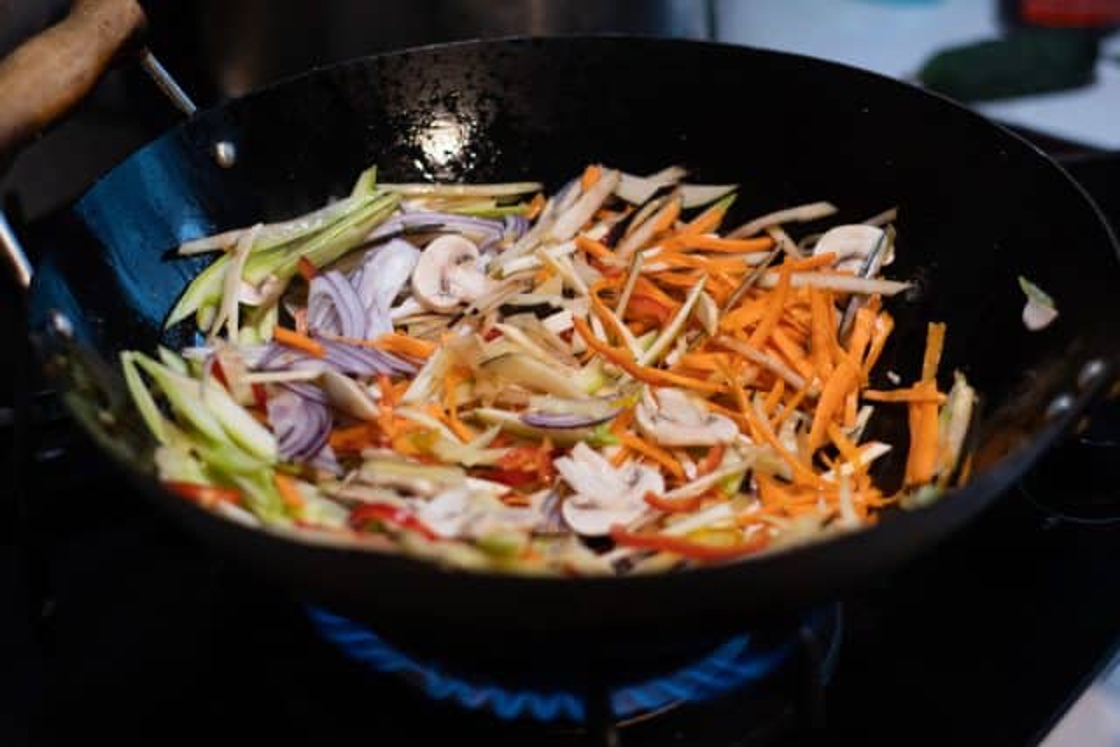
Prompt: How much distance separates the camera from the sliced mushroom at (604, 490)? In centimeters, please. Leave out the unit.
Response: 50.1

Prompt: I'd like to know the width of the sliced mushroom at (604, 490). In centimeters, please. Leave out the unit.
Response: 2.9

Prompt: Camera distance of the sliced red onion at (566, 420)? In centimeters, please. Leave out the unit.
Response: 52.3

